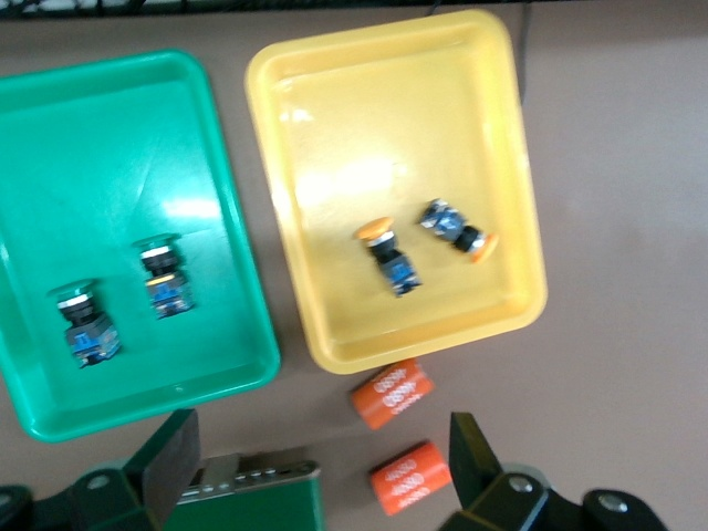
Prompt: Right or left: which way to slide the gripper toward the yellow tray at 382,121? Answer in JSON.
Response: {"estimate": "right"}

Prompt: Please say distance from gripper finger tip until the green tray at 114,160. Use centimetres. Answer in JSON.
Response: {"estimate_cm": 37.6}

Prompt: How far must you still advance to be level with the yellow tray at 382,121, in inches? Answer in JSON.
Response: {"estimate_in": 12.1}

